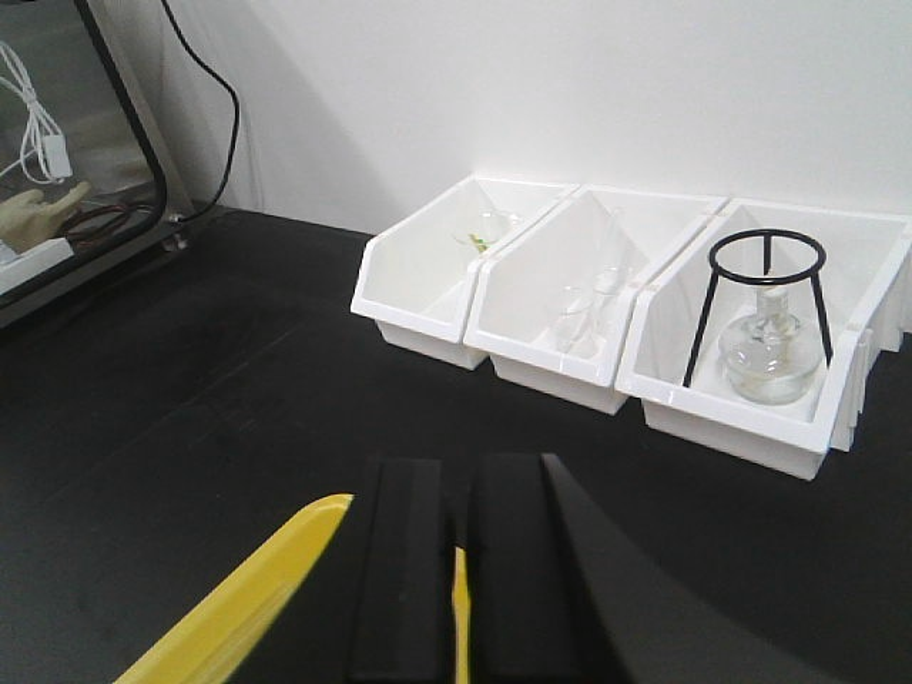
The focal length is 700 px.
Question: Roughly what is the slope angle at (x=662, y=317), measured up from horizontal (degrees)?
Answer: 81 degrees

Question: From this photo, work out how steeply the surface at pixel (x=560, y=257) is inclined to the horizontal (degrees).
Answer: 84 degrees

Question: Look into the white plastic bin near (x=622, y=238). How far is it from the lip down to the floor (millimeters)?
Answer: 105 mm

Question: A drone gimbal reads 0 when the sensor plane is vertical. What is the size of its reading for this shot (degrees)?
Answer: 34 degrees

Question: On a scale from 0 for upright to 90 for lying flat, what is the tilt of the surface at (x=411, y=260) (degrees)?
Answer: 10 degrees

